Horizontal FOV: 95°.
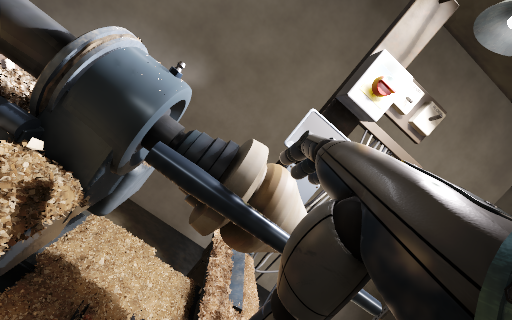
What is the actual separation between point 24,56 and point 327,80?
1962 millimetres

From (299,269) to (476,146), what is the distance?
2.848 metres

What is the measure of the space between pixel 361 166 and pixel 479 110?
2788 millimetres

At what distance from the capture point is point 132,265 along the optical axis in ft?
1.136

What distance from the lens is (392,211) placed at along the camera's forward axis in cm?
6.4

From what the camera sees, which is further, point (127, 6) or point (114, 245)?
point (127, 6)

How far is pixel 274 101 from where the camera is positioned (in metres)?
1.913

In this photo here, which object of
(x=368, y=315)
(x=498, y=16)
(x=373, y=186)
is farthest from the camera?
(x=368, y=315)

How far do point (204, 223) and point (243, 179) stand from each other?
2.14 inches

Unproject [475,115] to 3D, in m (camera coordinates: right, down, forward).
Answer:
(1.923, -0.390, 2.074)

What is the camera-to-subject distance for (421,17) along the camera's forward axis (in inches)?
22.57

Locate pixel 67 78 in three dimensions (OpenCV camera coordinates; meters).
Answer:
(-0.139, -0.060, 0.175)

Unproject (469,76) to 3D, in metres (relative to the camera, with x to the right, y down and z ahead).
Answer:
(1.806, -0.706, 2.001)

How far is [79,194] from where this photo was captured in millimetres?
192

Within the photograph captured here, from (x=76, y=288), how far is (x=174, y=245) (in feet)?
5.699

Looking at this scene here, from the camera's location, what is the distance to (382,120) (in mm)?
2016

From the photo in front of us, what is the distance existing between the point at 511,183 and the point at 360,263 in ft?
10.566

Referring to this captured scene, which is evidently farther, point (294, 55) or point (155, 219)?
point (155, 219)

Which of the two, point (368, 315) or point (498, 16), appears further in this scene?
point (368, 315)

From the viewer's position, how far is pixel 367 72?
52.3cm

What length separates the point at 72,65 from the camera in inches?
6.97

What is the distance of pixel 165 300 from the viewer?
340mm

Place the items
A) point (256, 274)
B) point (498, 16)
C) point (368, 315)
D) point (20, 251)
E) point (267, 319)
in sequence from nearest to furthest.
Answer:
point (267, 319) → point (20, 251) → point (498, 16) → point (256, 274) → point (368, 315)
